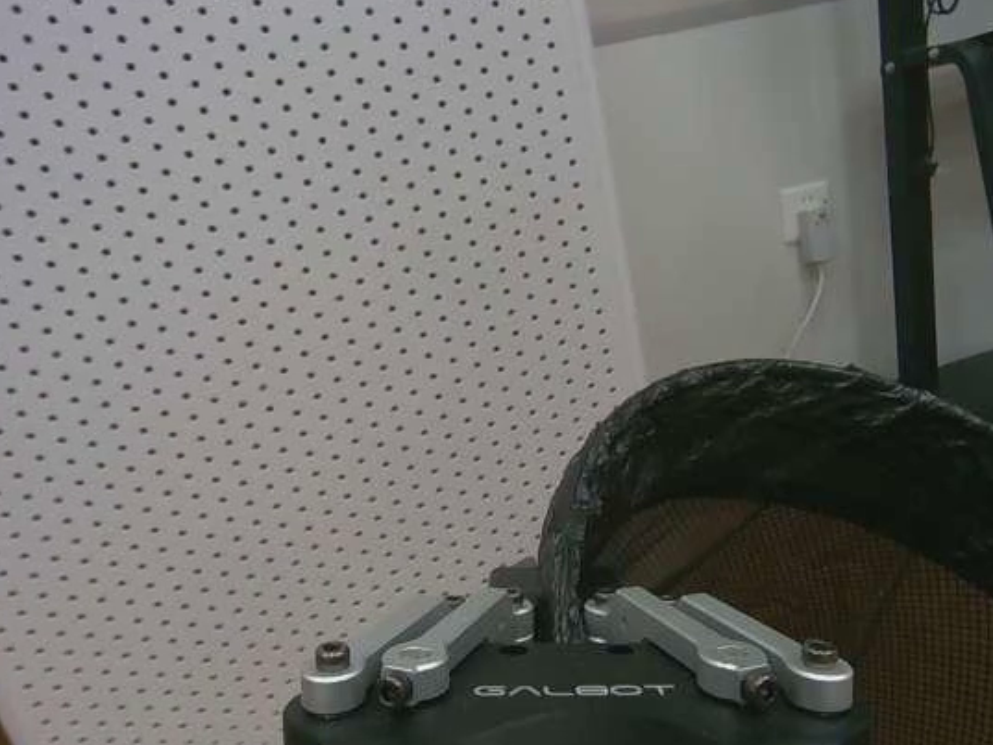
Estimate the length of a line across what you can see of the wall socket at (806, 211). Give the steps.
Actual span ≈ 8.0 cm
Edge pixels: (783, 216), (830, 207)
Span in the image = √((830 − 783)² + (216 − 207)²) = 48 px
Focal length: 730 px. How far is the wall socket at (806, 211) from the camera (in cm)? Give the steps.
Depth = focal length × actual span / span in the image = 730 × 8.0 / 48 = 121.7 cm
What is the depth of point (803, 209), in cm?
116.0
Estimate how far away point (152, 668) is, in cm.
54.1
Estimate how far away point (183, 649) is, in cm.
54.4
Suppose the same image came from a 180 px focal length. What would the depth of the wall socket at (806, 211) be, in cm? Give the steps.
Depth = focal length × actual span / span in the image = 180 × 8.0 / 48 = 30.0 cm
